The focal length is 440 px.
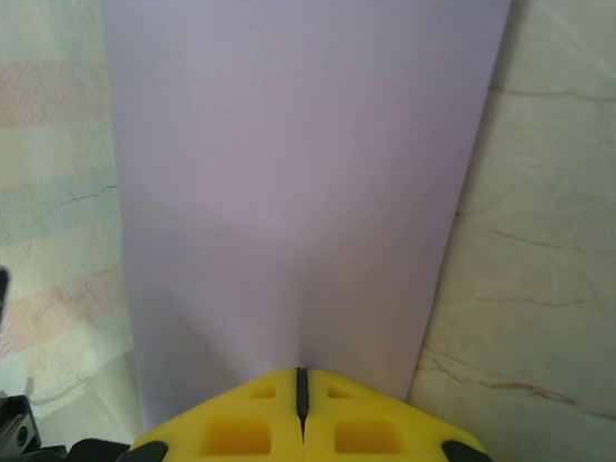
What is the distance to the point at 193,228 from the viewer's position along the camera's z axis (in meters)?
0.107

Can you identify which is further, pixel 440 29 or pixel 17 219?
pixel 17 219

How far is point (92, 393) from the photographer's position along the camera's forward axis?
0.209 metres

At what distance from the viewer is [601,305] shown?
0.175 ft

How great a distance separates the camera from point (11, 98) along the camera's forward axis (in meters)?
0.163

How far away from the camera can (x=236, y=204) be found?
0.093 meters

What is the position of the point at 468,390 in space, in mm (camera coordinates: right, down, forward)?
(25, 25, 69)

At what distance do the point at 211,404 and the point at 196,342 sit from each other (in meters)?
0.050

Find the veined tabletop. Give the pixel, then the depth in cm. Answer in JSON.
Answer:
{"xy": [570, 239], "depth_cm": 5.3}

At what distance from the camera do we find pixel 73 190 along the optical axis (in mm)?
150

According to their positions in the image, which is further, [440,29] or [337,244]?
[337,244]

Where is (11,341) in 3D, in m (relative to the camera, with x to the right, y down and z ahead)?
(-0.205, 0.077, 0.293)

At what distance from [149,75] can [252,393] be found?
0.074 meters

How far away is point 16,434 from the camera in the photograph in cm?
13.4

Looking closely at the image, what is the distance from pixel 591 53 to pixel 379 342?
53 mm

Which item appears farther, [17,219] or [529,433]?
[17,219]

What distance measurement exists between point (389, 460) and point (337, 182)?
4.2cm

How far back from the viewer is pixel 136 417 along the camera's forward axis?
0.176m
